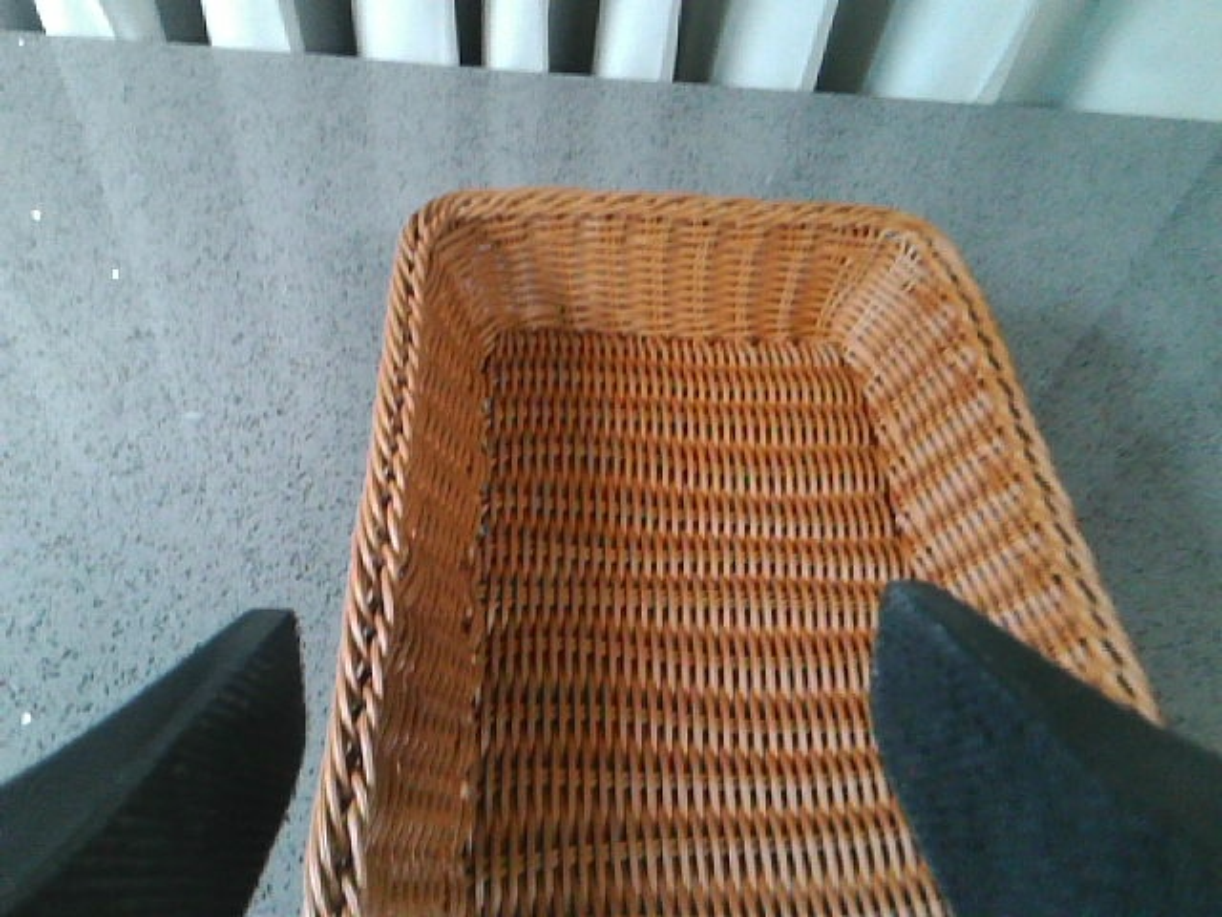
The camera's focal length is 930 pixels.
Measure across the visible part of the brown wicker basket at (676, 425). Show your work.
Physical size ≈ 24.3 cm
Edges: (354, 553), (1089, 553)
Size in pixels = 1089 - 354 = 735 px
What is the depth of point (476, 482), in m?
0.372
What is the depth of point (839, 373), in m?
0.432
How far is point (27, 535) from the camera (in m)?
0.357
